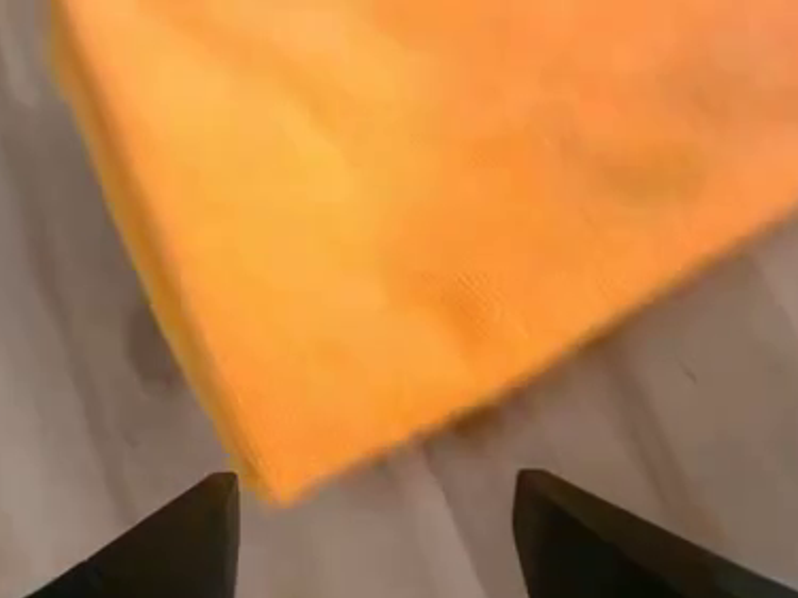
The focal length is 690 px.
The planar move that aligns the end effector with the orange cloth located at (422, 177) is 2 cm to the right and 4 cm up.
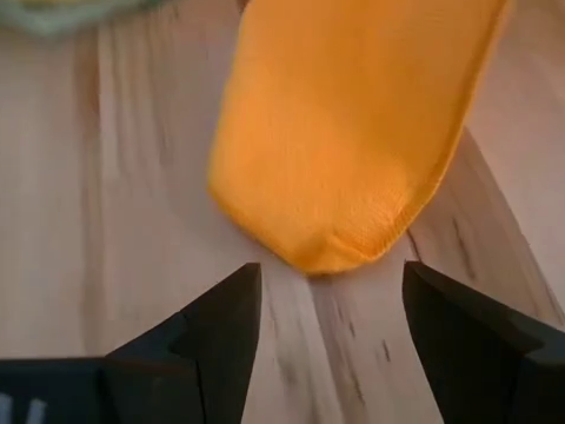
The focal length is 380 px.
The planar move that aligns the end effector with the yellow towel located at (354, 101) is 1 cm to the right and 4 cm up.
